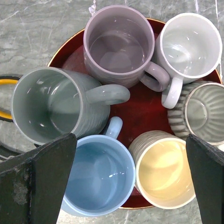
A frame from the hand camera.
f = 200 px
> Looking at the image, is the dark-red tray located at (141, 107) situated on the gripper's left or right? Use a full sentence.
The dark-red tray located at (141, 107) lies to the gripper's right.
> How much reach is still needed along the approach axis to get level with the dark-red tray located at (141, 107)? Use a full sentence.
The gripper's remaining advance to be level with the dark-red tray located at (141, 107) is 14.2 cm.
